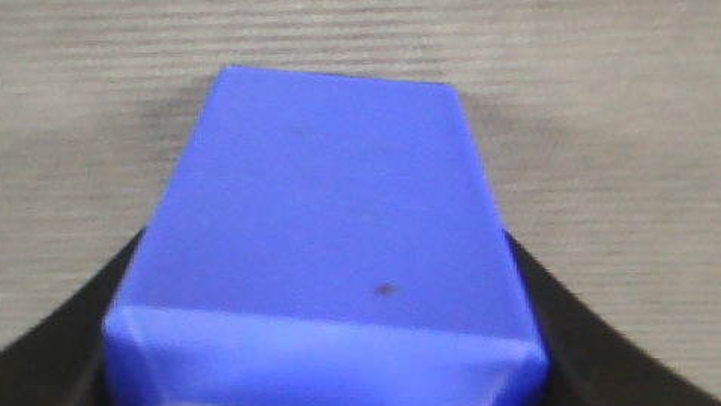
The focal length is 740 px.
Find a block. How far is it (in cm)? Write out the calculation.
Location: (320, 316)
Edges: (126, 274), (517, 274)
Apparent size = 517 - 126 = 391 px
Physical size: about 4.6 cm
Distance = focal length * physical size / apparent size = 740 * 4.6 / 391 = 8.7 cm
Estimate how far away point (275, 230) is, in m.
0.095
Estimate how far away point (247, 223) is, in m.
0.096
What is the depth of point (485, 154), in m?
0.145
